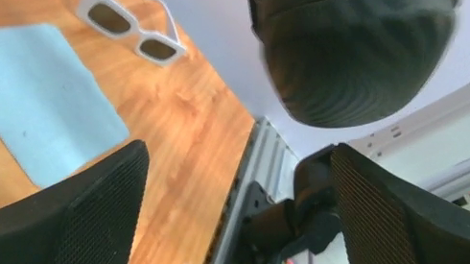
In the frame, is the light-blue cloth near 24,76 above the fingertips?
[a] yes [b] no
a
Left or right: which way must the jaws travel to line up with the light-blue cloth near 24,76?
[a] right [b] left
b
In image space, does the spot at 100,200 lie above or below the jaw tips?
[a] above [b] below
b
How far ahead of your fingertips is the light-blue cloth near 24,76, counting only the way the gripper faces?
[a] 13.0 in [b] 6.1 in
b
